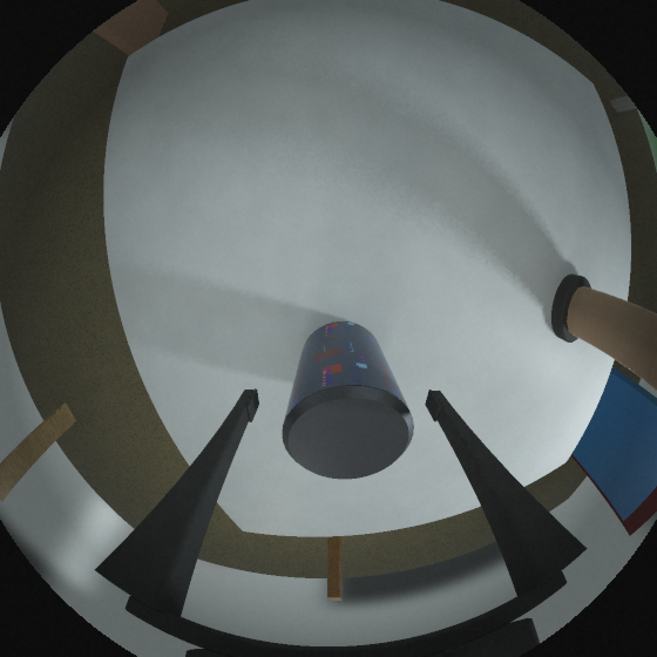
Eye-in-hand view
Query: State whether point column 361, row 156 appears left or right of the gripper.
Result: right
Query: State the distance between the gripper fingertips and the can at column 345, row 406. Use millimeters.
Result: 17
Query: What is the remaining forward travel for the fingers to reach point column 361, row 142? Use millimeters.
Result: 95
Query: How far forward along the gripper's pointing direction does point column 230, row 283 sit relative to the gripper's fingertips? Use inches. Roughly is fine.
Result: 4
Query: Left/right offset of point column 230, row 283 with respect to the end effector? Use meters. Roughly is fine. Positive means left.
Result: 0.10
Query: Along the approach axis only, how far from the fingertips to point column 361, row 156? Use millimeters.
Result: 95
